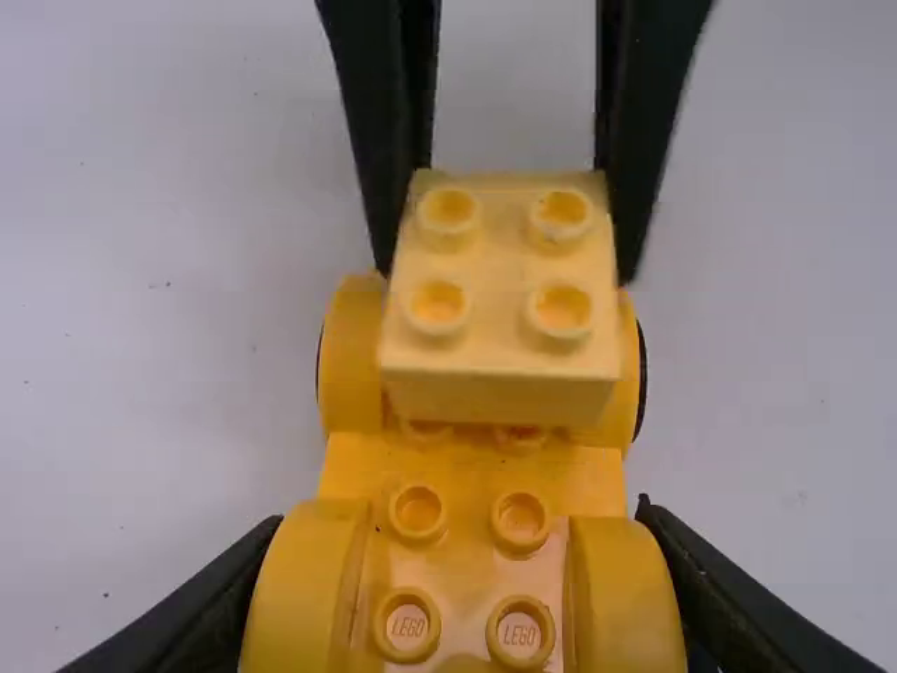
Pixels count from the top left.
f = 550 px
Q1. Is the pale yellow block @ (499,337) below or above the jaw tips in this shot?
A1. Above.

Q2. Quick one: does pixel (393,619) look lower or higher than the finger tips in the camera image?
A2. Lower.

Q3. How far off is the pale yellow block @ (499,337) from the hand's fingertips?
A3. Roughly 41 millimeters.

